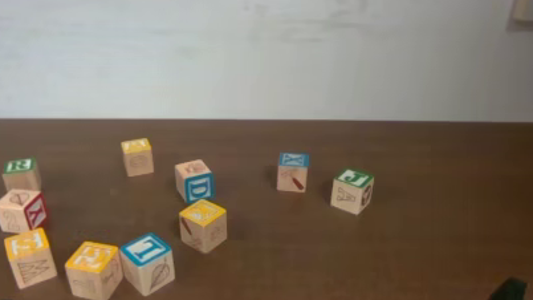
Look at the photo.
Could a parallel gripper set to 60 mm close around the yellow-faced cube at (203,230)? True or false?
True.
